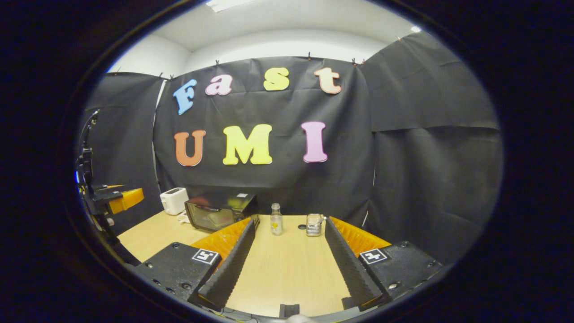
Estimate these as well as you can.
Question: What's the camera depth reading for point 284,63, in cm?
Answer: About 87.7 centimeters.

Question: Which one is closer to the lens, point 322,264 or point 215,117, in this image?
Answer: Point 322,264 is closest.

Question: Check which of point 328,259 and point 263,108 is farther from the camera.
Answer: Point 263,108 is further away.

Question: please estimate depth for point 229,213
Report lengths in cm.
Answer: Its depth is about 55.1 centimeters.

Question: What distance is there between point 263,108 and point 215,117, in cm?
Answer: 36.3 centimeters or so.

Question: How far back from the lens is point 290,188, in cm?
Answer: Roughly 91.6 centimeters.

